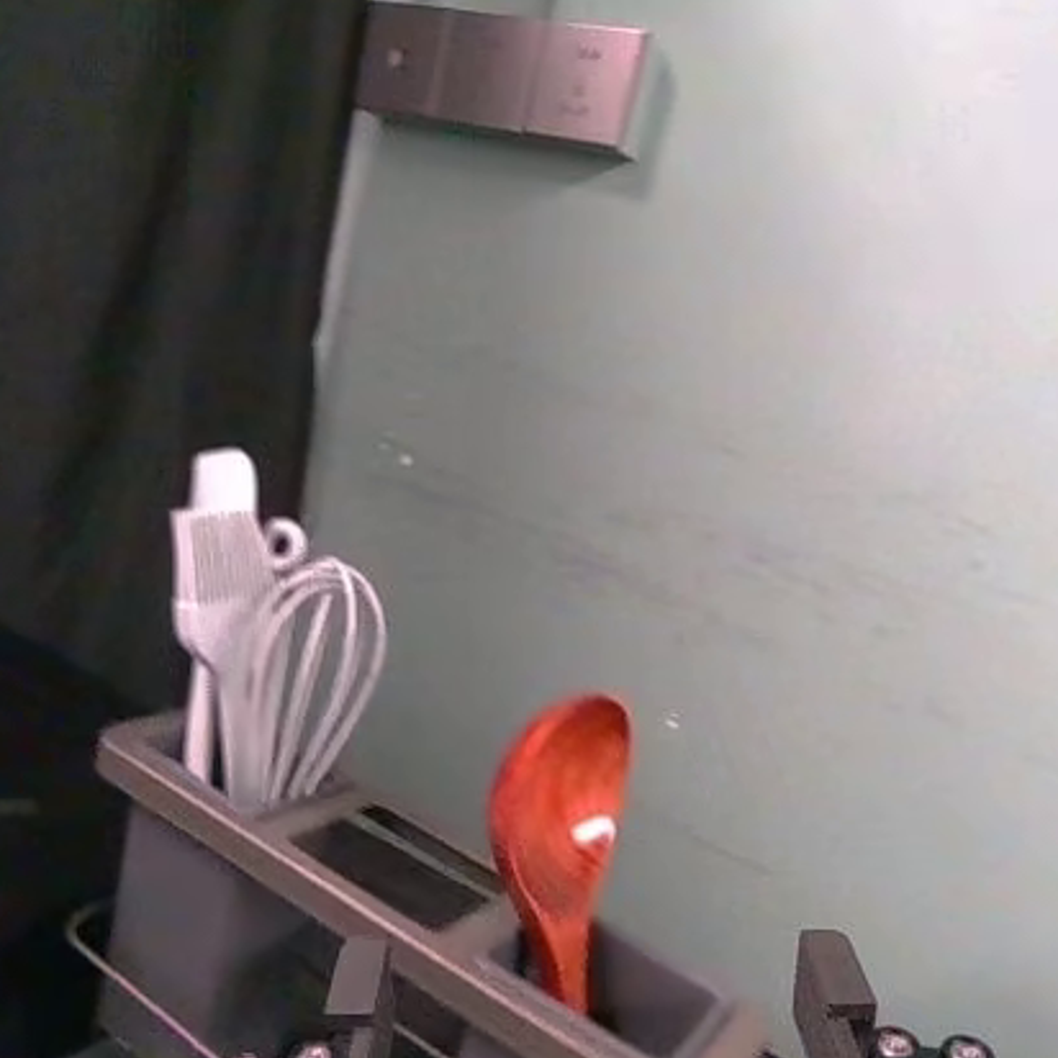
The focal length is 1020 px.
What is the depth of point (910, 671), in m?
0.773
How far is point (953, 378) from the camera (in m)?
0.732
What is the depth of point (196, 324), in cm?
91.0
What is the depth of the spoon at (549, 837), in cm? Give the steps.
Physical span ≈ 8.1 cm
Edges: (530, 958), (572, 699)
Apparent span = sqrt((572 - 530)^2 + (958 - 699)^2) = 262 px
Distance = focal length * physical span / apparent span = 1020 * 8.1 / 262 = 31.5 cm
